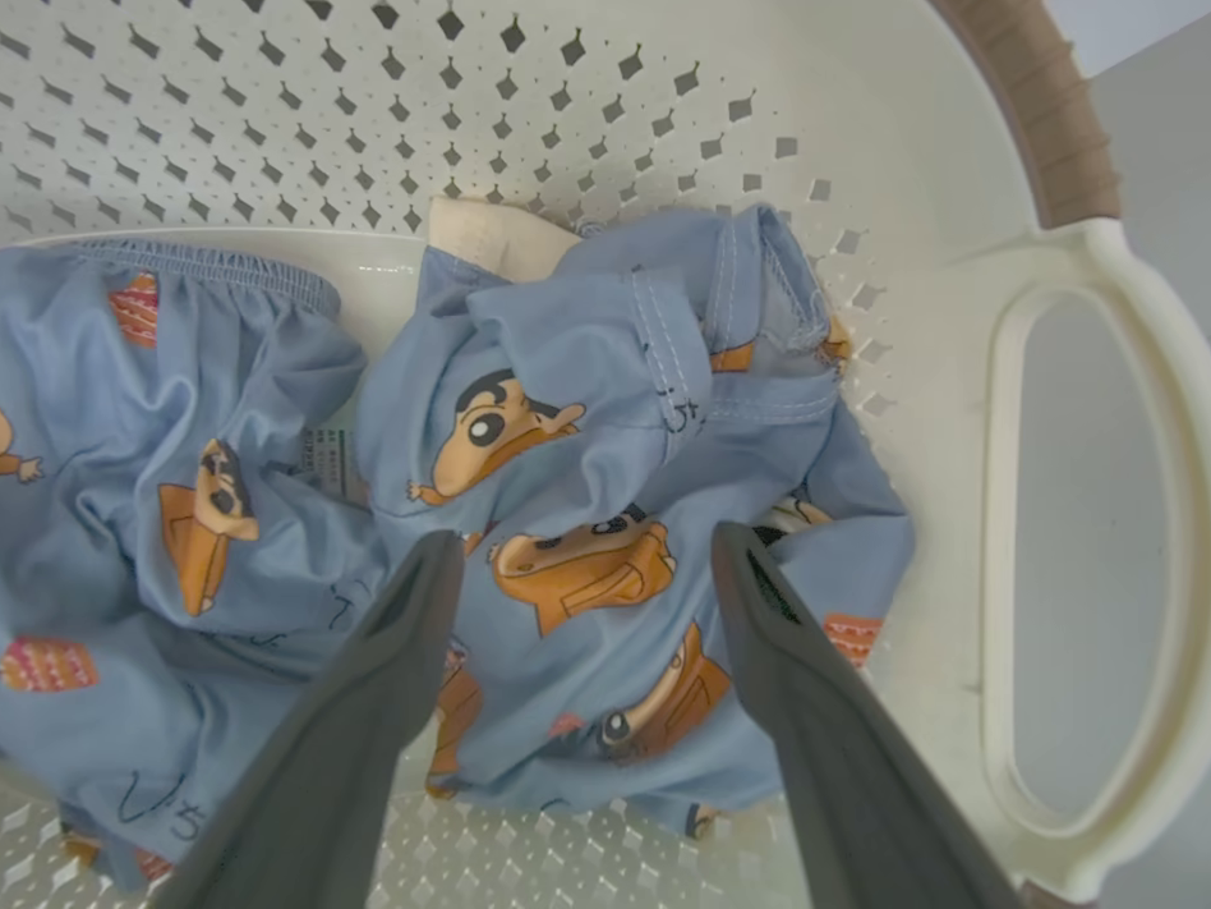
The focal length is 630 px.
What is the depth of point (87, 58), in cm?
11.6
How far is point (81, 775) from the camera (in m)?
0.14
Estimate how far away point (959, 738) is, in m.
0.12
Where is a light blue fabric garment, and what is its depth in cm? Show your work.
Position in the image: (99, 584)
Edges: (56, 794), (140, 239)
Size in the image = √((140 − 56)² + (794 − 239)²) = 561 px
True size ≈ 13.3 cm
Depth = focal length × true size / size in the image = 630 × 13.3 / 561 = 14.9 cm
